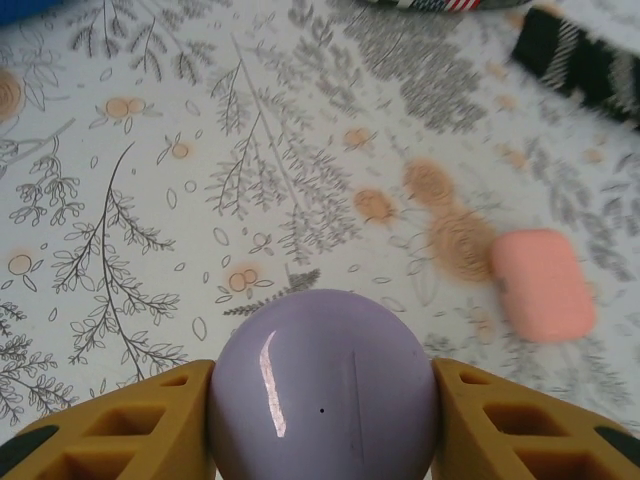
- How wide do my fingers need to spread to hold the salmon-pink case at 543,285?
A) 2.4 centimeters
B) 4.4 centimeters
- B
- How far is the salmon-pink case at 543,285 from me, looking through this camera?
A) 19.5 centimeters
B) 41.6 centimeters
C) 190.6 centimeters
D) 89.1 centimeters
- A
- How far is the rounded lilac charging case at 323,385 from where the picture was taken?
A) 11.1 centimeters
B) 5.5 centimeters
C) 7.8 centimeters
- C
